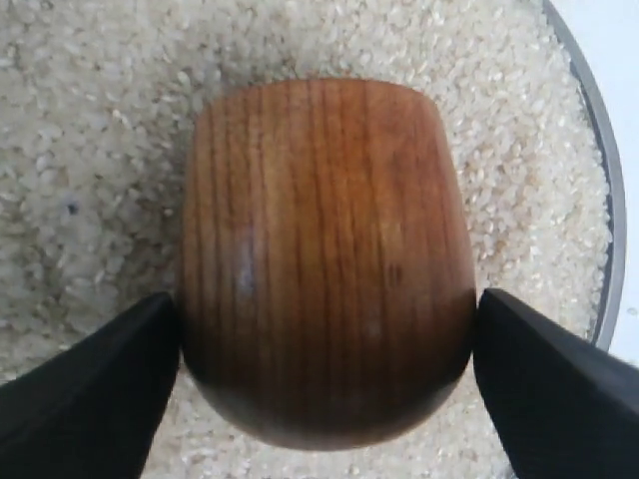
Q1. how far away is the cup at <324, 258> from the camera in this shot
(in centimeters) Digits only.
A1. 9.0

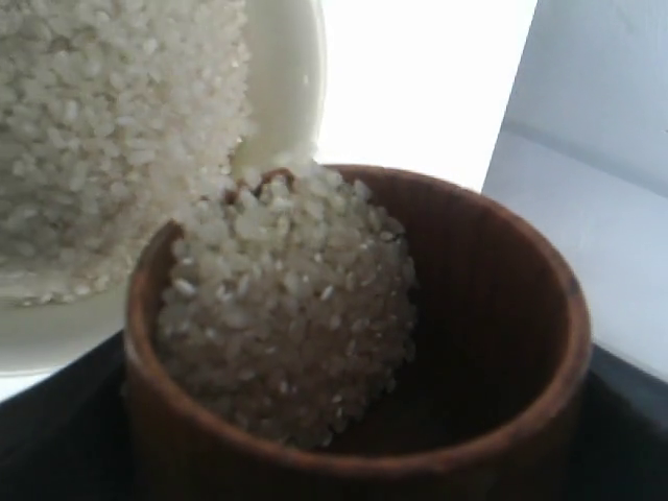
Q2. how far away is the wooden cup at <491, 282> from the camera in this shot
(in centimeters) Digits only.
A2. 10.5

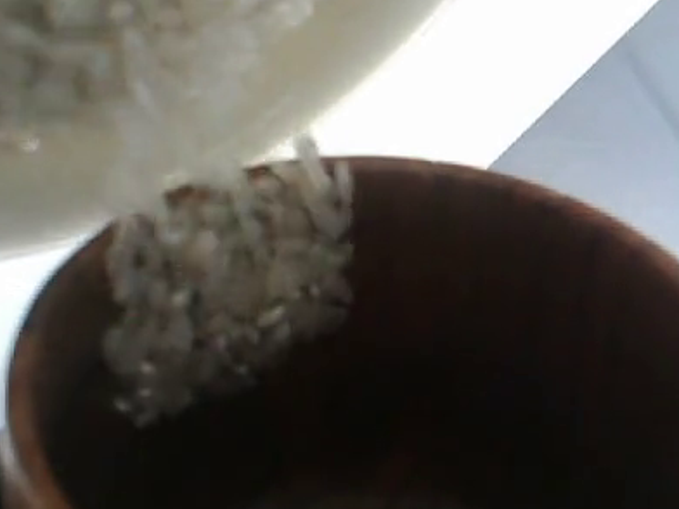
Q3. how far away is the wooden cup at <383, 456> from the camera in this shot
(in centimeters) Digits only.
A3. 12.3

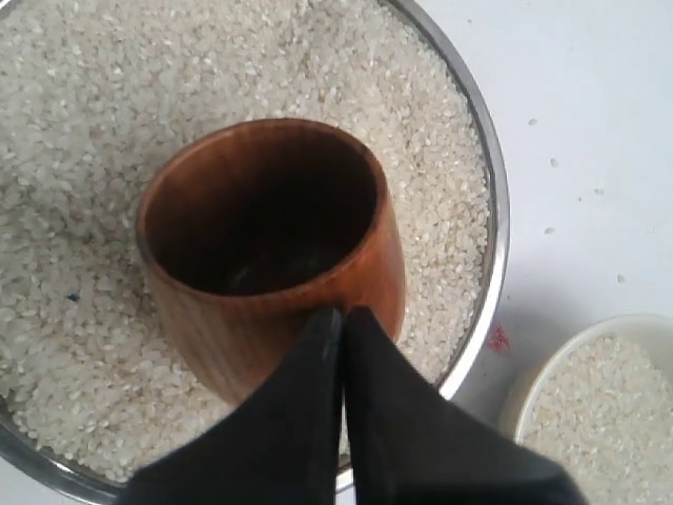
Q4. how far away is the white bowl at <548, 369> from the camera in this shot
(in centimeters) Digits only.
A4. 21.0

